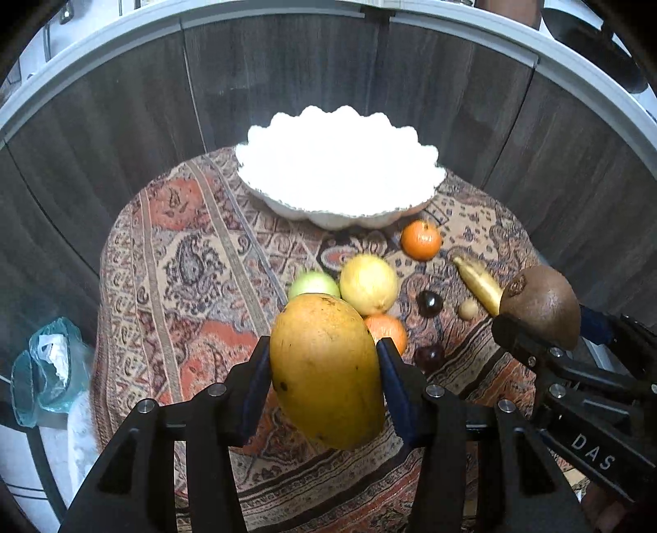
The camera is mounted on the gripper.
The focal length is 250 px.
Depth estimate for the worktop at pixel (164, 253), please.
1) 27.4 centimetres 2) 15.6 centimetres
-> 1)
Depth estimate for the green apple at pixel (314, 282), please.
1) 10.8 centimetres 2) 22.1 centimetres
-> 2)
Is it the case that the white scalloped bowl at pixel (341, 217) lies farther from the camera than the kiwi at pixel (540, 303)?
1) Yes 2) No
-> 1)
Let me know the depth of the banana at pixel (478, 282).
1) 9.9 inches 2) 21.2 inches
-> 1)
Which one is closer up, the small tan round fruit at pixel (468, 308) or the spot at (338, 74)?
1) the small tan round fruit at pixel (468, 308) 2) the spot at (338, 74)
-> 1)
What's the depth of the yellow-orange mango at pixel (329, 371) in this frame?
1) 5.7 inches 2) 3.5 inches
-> 2)
